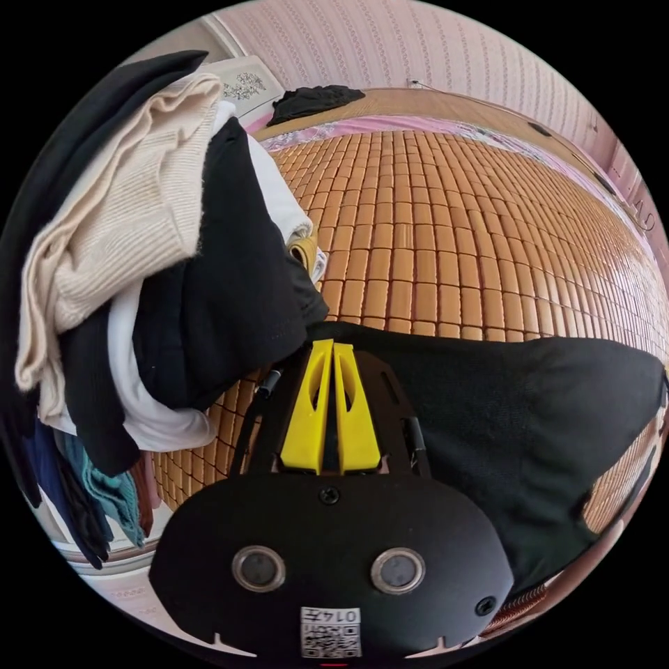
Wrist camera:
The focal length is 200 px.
Checking: how far is pixel (364, 233) from my camera right now? No need to be exact. ~23 centimeters
If you stretched a string from pixel (203, 251) straight to pixel (427, 202), how long would it be? No need to be exact. ~28 centimeters
Estimate the camera's range to pixel (440, 354). No need to be exact. ~17 centimeters
distance camera pixel (427, 202)
No need to be exact. ~22 centimeters
the depth at pixel (412, 219)? No need to be exact. ~22 centimeters
What distance is pixel (203, 251) from the camera at? No need to be exact. ~12 centimeters
